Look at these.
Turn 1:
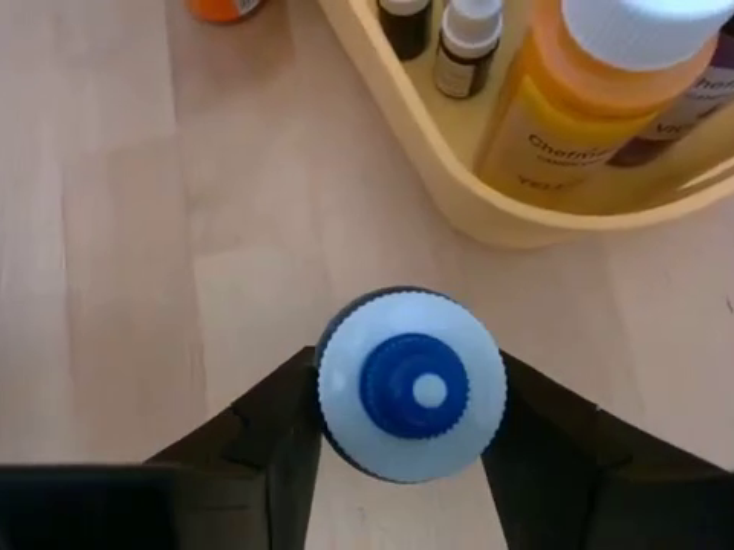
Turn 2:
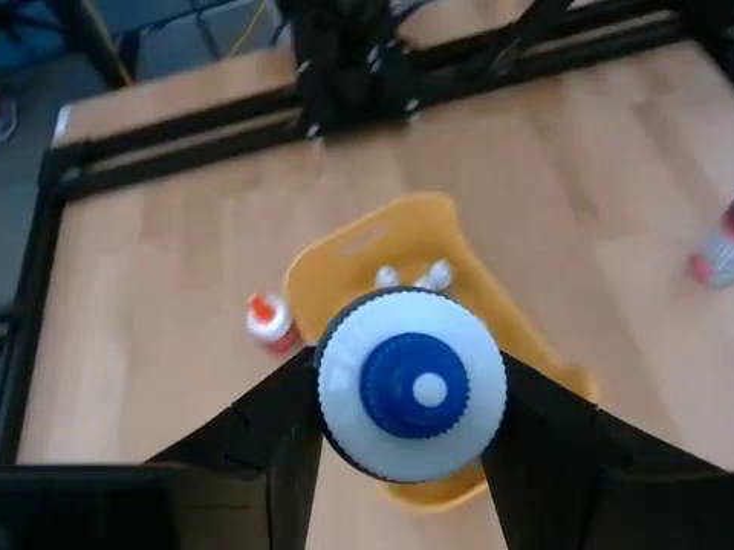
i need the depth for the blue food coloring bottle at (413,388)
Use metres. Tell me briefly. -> I'd say 0.069m.
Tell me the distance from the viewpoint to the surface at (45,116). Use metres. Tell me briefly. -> That's 2.048m.
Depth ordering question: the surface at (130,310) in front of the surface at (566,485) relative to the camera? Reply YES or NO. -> NO
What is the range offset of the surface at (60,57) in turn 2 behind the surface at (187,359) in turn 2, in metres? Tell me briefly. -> I'd say 1.814m.
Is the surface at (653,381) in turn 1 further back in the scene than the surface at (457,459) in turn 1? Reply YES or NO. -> YES
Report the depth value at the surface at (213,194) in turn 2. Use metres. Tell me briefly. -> Roughly 0.529m.
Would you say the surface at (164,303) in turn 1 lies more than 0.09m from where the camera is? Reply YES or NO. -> YES
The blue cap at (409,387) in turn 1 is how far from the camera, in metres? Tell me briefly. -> That's 0.067m.
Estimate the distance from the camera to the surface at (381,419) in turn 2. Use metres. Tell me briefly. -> Close to 0.071m.
